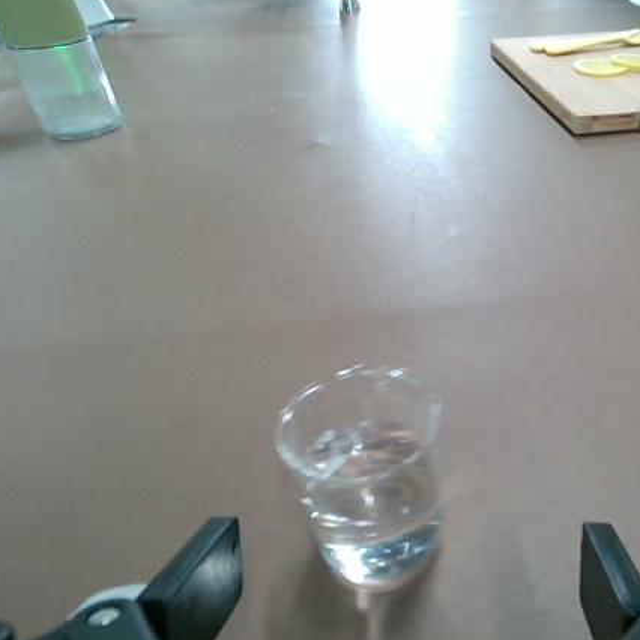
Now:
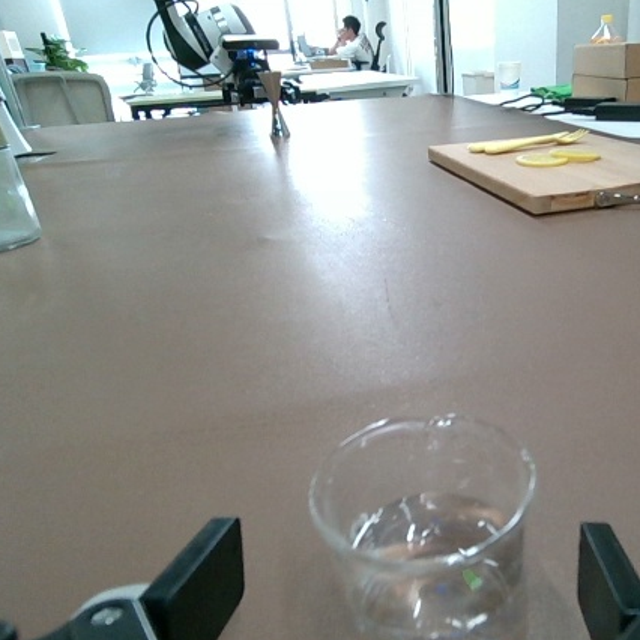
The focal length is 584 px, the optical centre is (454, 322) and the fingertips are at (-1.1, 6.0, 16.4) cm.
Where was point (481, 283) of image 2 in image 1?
[504, 210]
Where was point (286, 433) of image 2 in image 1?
[303, 344]
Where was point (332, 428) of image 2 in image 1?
[342, 344]
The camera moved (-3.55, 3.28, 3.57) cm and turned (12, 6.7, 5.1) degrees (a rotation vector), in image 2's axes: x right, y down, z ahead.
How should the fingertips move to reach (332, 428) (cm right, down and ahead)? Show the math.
Same point in image 1: (342, 344)
Lens distortion: small
Without the rotation = (342, 344) rotated by (-12, -6.7, -5.1) degrees = (272, 486)
Shift in x = 272 - 332 = -60 px
Pixels from centre = 272 - 454 = -182 px
Depth = (focal length * move right - pixels from centre * move ahead) / shift = (584 * (-3.55) - (-182) * 3.57) / (-60) = (-2073.2 - (-649.74)) / (-60) = -1423.46 / (-60) = 23.7 cm
Right of the camera = (x - centre x) * depth / focal length = (332 - 454) * 23.7 / 584 = -5.0 cm
Down from the camera = (y - centre y) * depth / focal length = (428 - 322) * 23.7 / 584 = 4.3 cm
Offset = (right, down, depth) - fingertips = (-5.0, 4.3, 23.7) - (-1.1, 6.0, 16.4) = (-3.9, -1.7, 7.3) cm
If I closed now, would that point be between the fingertips? no
